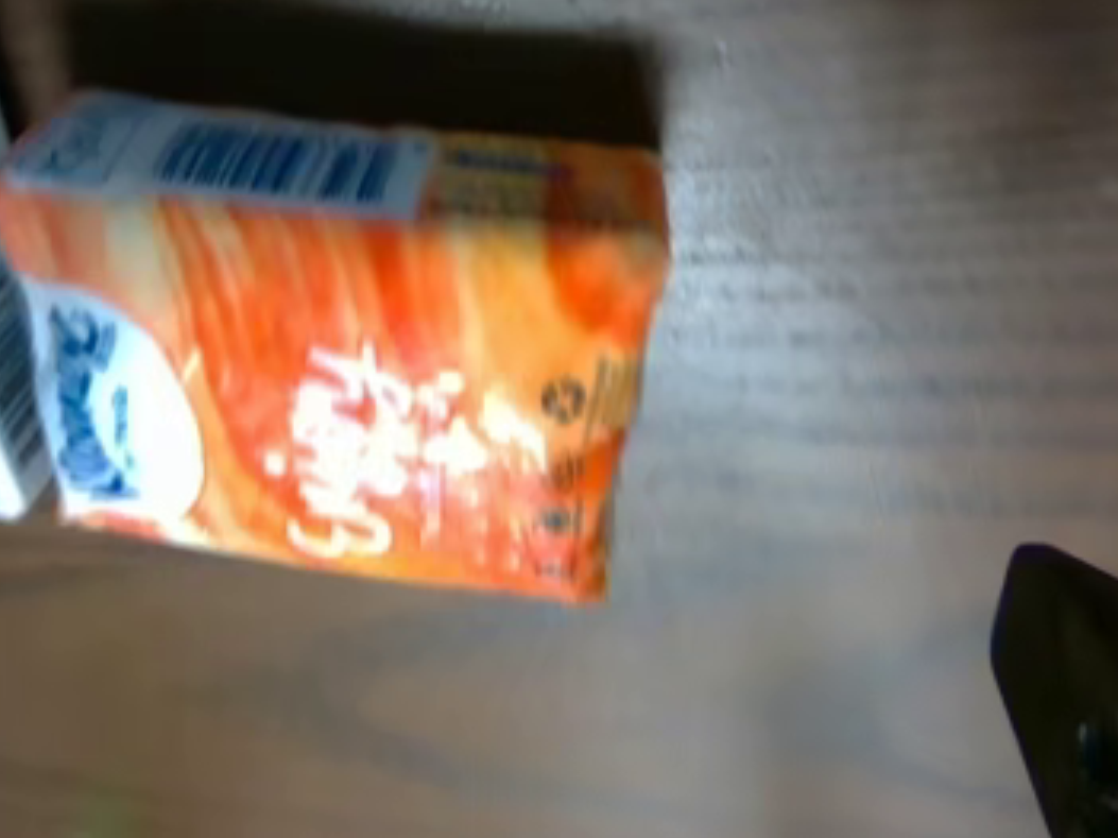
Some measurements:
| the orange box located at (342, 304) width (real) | 67 millimeters. |
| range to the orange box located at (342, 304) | 108 millimeters. |
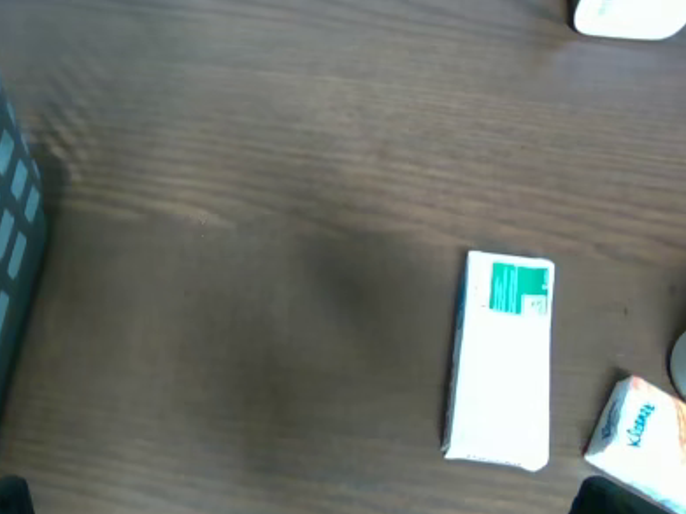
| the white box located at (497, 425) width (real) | 51 millimeters. |
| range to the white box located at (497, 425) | 303 millimeters. |
